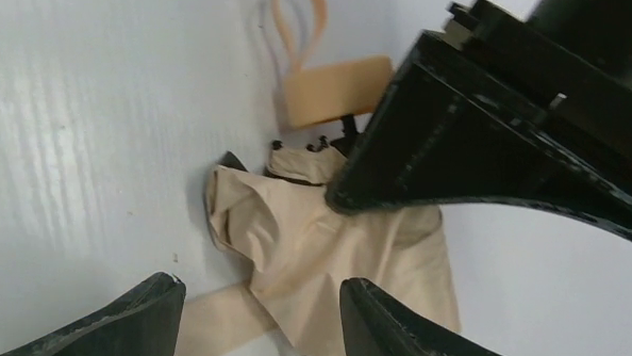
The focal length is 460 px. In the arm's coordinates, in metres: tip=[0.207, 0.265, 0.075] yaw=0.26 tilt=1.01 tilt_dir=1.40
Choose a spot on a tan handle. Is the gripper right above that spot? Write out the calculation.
Tan handle: pixel (336, 87)
Spot straight below the gripper: (177, 271)
Error right in the picture ≈ 0.061 m
Error up in the picture ≈ 0.084 m
Picture right, in the arm's axes = (cos(yaw), sin(yaw)) = (cos(0.26), sin(0.26)) = (0.966, 0.257)
Picture up, in the arm's axes = (-sin(yaw), cos(yaw)) = (-0.257, 0.966)
Move = error right · picture right + error up · picture up = 0.061 · (0.966, 0.257) + 0.084 · (-0.257, 0.966) = (0.037, 0.097) m
New position = tip + move = (0.207, 0.265) + (0.037, 0.097) = (0.244, 0.362) m
Distance to move = √(0.037² + 0.097²) = 0.104 m
Lined up (within 0.02 m)? 0.104 ≥ 0.02, so no
